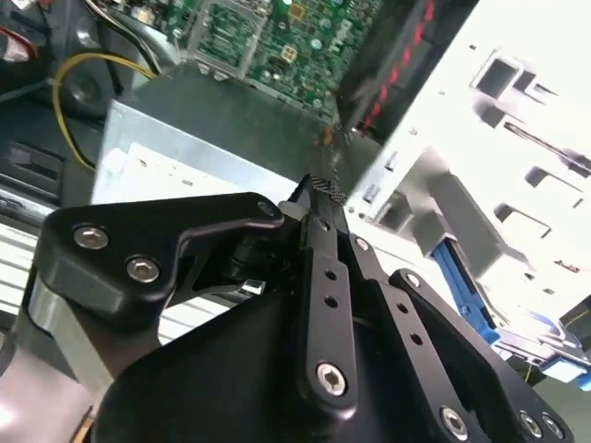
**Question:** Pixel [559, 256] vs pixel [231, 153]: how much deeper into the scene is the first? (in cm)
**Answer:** 22.4

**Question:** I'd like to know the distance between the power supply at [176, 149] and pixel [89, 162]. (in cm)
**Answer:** 12.6

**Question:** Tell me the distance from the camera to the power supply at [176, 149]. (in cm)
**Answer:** 20.8

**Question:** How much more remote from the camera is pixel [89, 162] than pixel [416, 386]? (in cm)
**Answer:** 21.9

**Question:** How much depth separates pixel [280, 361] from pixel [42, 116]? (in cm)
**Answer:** 23.6

